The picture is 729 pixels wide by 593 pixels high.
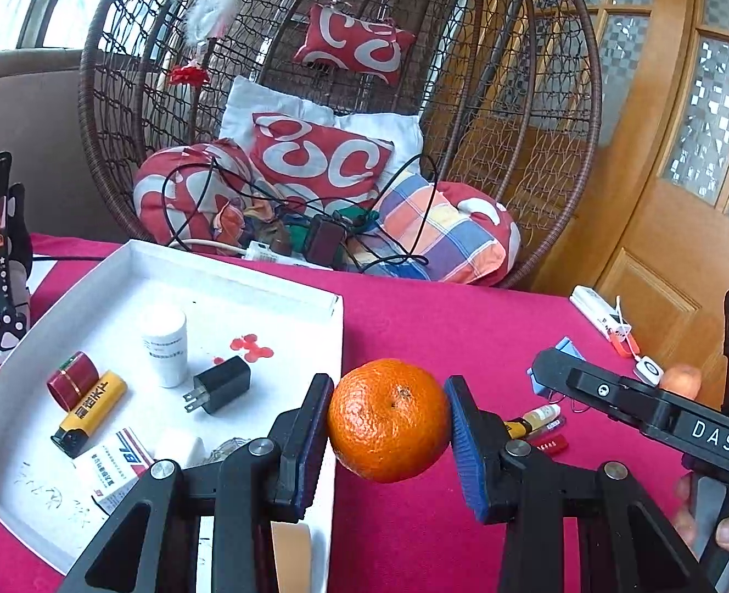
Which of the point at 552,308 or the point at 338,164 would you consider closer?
the point at 552,308

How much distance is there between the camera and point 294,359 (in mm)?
301

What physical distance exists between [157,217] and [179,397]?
26.8cm

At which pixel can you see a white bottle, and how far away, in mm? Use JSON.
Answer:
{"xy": [163, 343], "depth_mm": 201}

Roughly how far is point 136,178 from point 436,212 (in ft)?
1.742

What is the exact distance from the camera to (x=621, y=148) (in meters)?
0.555

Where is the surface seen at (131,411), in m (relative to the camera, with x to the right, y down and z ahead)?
(-0.174, 0.082, 0.197)

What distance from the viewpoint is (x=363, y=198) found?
808 millimetres

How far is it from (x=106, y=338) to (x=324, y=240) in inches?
12.21

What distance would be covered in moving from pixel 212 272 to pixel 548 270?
2.496 feet

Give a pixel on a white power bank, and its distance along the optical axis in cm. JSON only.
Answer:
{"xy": [599, 318], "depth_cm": 56.2}

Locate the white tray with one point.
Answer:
(330, 341)

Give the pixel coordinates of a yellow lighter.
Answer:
[90, 411]

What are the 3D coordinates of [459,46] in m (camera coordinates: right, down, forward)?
(0.269, -0.752, 0.782)

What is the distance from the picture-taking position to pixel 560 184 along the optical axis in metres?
0.616

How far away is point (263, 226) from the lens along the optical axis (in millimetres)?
571

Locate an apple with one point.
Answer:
(680,378)

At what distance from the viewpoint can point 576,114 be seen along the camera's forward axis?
0.574 m

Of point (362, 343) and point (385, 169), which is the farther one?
point (385, 169)

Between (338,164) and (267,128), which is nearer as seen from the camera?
(267,128)

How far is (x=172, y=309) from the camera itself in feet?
0.713

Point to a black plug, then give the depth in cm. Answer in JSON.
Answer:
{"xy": [218, 390], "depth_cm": 21.8}

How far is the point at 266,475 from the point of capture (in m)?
0.071
